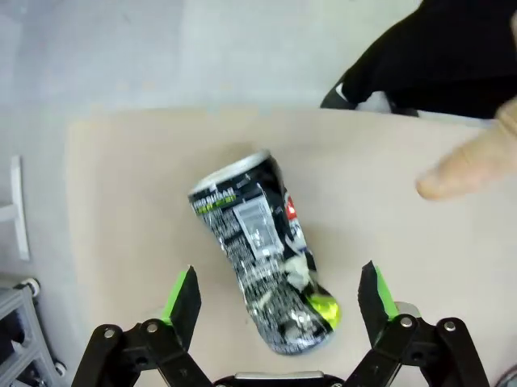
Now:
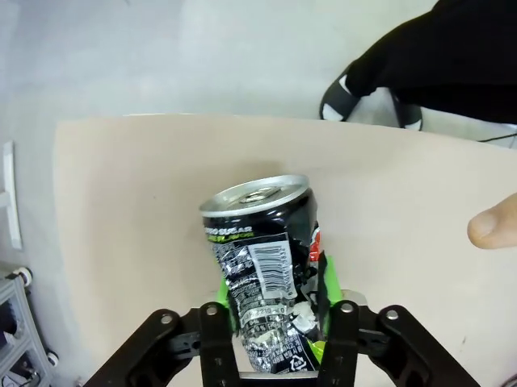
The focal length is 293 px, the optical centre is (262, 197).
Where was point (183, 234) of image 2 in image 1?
[181, 213]
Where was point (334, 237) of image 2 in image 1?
[313, 214]
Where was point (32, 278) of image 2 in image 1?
[40, 288]
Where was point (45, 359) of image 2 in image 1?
[53, 368]
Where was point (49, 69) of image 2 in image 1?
[55, 84]
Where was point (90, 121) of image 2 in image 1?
[100, 119]
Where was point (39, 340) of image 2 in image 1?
[46, 350]
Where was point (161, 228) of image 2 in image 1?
[162, 209]
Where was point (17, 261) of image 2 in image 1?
[25, 272]
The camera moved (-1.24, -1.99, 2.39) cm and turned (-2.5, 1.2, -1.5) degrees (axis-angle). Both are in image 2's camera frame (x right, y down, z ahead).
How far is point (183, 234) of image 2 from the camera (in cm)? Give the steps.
Match in image 1: (181, 213)
Lens distortion: small
Without the rotation = (181, 213) rotated by (2.5, -1.2, 1.5) degrees = (174, 198)
Parallax in y = 198 − 234 = -36 px
Pixels from centre = 198 − 197 = 1 px
Depth = (focal length × move down − pixels from centre × move ahead) / parallax = (293 × (-1.99) − 1 × 2.39) / (-36) = (-583.07 − 2.39) / (-36) = -585.46 / (-36) = 16.3 cm
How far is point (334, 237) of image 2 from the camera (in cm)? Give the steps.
Match in image 1: (313, 214)
Lens distortion: small
Without the rotation = (313, 214) rotated by (2.5, -1.2, 1.5) degrees = (306, 202)
Parallax in y = 202 − 237 = -35 px
Pixels from centre = 202 − 197 = 5 px
Depth = (focal length × move down − pixels from centre × move ahead) / parallax = (293 × (-1.99) − 5 × 2.39) / (-35) = (-583.07 − 11.95) / (-35) = -595.02 / (-35) = 17.0 cm
